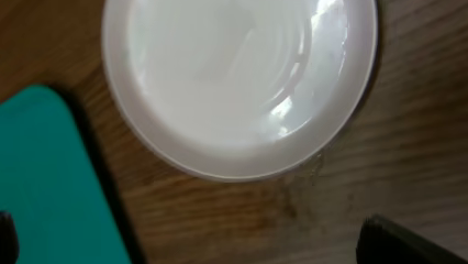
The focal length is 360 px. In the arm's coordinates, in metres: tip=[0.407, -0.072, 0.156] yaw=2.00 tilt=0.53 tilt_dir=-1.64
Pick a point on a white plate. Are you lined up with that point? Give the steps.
White plate: at (241, 9)
Spot straight below the gripper: (301, 112)
Gap right in the picture ~ -0.046 m
Gap up in the picture ~ 0.068 m
Picture right, in the arm's axes = (cos(yaw), sin(yaw)) = (cos(2.00), sin(2.00)) = (-0.416, 0.909)
Picture up, in the arm's axes = (-sin(yaw), cos(yaw)) = (-0.909, -0.416)
Move = gap right * picture right + gap up * picture up = -0.046 * (-0.416, 0.909) + 0.068 * (-0.909, -0.416) = (-0.043, -0.070) m
Goal = tip + move = (0.407, -0.072) + (-0.043, -0.070) = (0.364, -0.142) m
Length of the move = sqrt((-0.043)**2 + (-0.070)**2) = 0.082 m
Lined up (within 0.02 m)? 0.082 >= 0.02, so no
